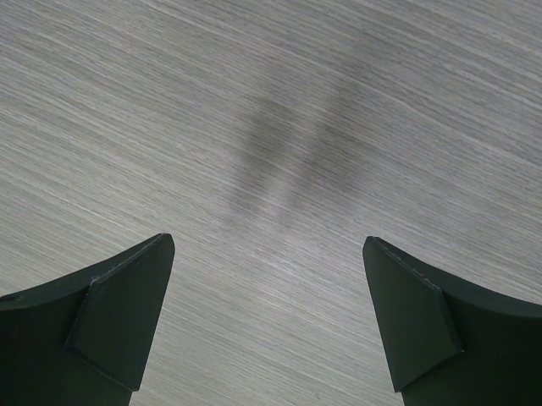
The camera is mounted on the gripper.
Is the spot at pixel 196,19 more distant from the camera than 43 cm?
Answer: No
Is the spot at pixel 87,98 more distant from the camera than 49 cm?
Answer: No
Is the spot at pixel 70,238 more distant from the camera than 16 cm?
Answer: Yes
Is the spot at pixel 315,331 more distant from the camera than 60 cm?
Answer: No
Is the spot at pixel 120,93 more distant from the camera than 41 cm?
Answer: No
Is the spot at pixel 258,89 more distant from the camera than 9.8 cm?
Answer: Yes
